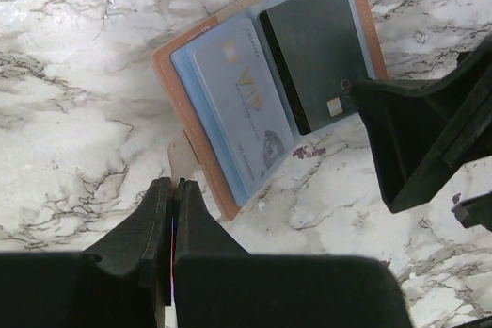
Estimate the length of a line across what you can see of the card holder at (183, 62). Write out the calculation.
True size ~ 9.6 cm
Opposite edges: (226, 7), (306, 134)
Size in the image = sqrt((306 - 226)**2 + (134 - 7)**2) = 150 px
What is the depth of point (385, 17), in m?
0.24
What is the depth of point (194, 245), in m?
0.08
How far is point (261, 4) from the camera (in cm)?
21.9
